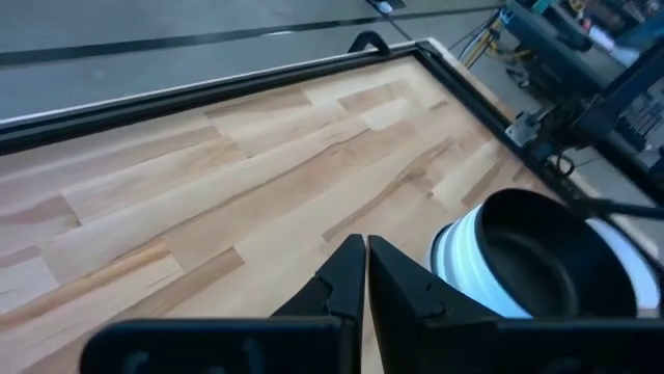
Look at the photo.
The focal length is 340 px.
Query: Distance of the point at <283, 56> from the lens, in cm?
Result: 203.9 cm
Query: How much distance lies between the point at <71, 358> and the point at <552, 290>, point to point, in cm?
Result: 47.3 cm
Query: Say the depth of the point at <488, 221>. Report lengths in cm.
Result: 41.4 cm
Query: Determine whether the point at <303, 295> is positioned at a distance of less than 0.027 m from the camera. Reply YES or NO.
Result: NO
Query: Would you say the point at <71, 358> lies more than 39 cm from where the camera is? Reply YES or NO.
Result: NO
